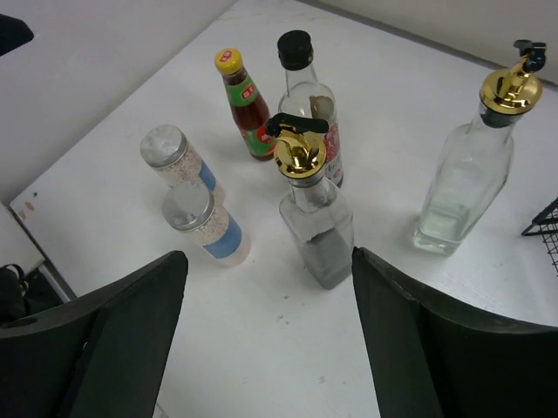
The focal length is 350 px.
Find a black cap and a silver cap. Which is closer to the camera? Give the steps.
Black cap: at (295, 43), depth ≈ 30.5 cm
Silver cap: at (188, 204), depth ≈ 37.1 cm
Compare the depths: 30.5 < 37.1
Closer to the camera: black cap
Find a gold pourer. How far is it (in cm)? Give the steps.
Pixel: (299, 152)
Edge pixels: (276, 145), (325, 149)
Apparent span = √((325 - 276)² + (149 - 145)²) = 49 px
True span ≈ 3.2 cm
Depth = focal length · true span / apparent span = 350 · 3.2 / 49 = 22.9 cm
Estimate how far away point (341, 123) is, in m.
0.564
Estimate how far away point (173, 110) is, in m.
0.659
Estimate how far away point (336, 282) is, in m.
0.439
